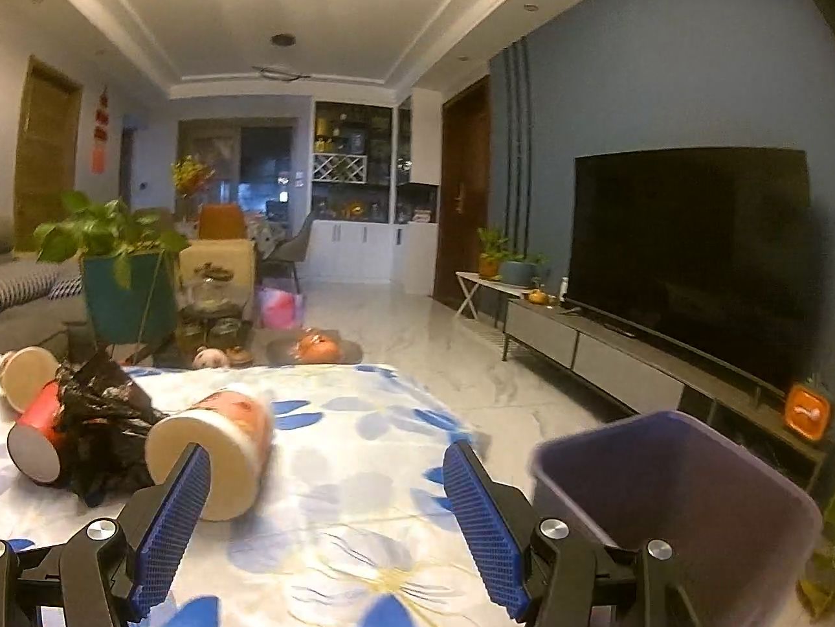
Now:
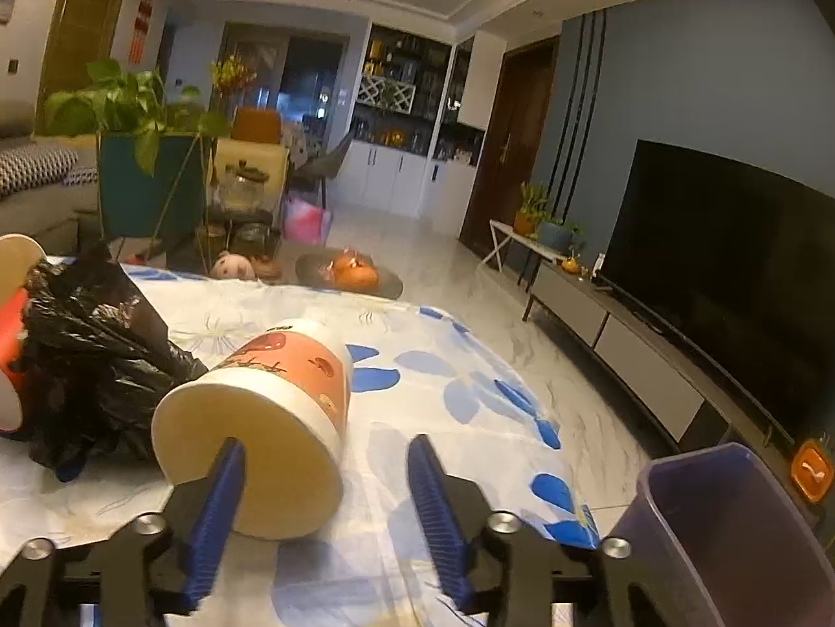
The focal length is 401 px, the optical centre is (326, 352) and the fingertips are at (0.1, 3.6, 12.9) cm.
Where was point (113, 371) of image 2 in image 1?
[120, 427]
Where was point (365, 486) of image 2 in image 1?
[287, 483]
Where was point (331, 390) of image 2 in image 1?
[248, 418]
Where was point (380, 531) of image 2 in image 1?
[295, 507]
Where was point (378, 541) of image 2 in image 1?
[293, 512]
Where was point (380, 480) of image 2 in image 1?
[299, 479]
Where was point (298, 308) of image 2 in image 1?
[253, 382]
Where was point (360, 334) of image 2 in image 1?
[297, 392]
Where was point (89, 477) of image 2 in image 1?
[109, 502]
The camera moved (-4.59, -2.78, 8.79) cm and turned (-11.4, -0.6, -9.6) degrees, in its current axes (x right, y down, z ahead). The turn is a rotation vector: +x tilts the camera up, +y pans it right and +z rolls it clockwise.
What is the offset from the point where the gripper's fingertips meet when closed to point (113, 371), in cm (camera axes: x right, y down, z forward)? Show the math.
In image 1: (120, 427)
Lens distortion: too large to triangulate
Estimated depth ≈ 14.6 cm
Right of the camera ≈ -8.6 cm
Down from the camera ≈ 0.8 cm
From the fingertips = (right, down, depth) - fingertips = (-8.6, 0.8, 14.6) - (0.1, 3.6, 12.9) = (-8.7, -2.8, 1.7) cm
If I closed now, would that point be between the fingertips? no
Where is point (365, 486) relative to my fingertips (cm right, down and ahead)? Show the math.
In image 1: (287, 483)
Lens distortion: small
With the camera's turn undone = (287, 483) rotated by (11.4, 0.6, 9.6) degrees = (279, 392)
Shift in y = 392 - 486 = -94 px
Pixels from centre = 392 - 352 = 40 px
Depth = (focal length · move down - pixels from centre · move ahead) / shift = (401 · (-2.78) - 40 · 8.79) / (-94) = (-1114.78 - 351.6) / (-94) = -1466.38 / (-94) = 15.6 cm
Right of the camera ≈ 1.6 cm
Down from the camera ≈ 5.4 cm
From the fingertips = (right, down, depth) - fingertips = (1.6, 5.4, 15.6) - (0.1, 3.6, 12.9) = (1.5, 1.8, 2.7) cm
If I closed now, would that point be between the fingertips? no
